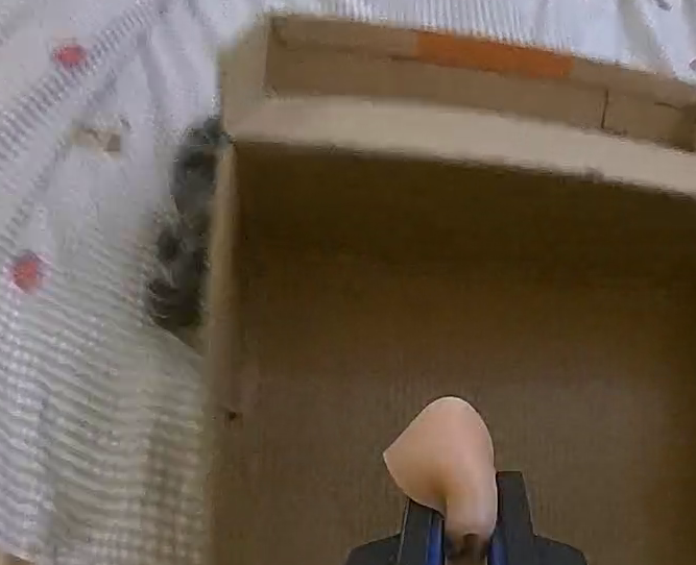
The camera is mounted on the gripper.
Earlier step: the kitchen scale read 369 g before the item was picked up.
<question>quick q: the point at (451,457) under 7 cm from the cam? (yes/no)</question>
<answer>No.</answer>
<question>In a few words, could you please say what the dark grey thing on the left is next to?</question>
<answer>The cardboard box</answer>
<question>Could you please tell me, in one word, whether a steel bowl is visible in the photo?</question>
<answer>No</answer>
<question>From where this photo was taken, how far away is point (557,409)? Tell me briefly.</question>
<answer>Roughly 29.5 cm.</answer>
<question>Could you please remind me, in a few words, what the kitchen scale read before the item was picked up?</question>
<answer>369 g</answer>
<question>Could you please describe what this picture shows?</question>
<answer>A gripper holds a smooth, peach-coloured object over an open cardboard box on white patterned fabric, with something dark grey beside the box.</answer>
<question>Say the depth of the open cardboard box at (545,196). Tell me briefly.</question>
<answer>It's roughly 22.8 cm from the lens.</answer>
